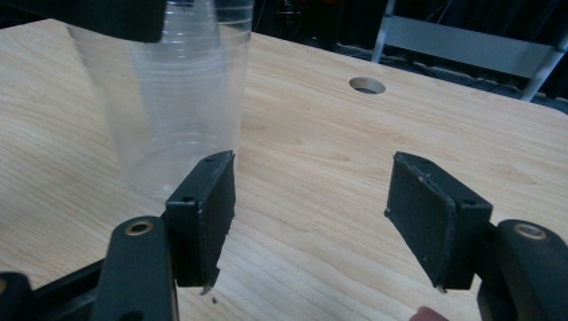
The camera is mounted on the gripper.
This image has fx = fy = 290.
[request] Tell me whether pixel (444, 197) is closer to the camera than pixel (403, 205). Return a boolean.
[reply] true
[request] Pixel (478, 80) and pixel (382, 143): which is further from the camera?
[reply] pixel (478, 80)
[request] Pick the farther one: pixel (499, 199) or pixel (544, 88).
[reply] pixel (544, 88)
[request] how far away is pixel (102, 248) from the camera in this shot
[reply] roughly 19.0 cm
[request] Measure how far pixel (403, 205) and pixel (478, 80) are from each other.
[reply] roughly 212.4 cm
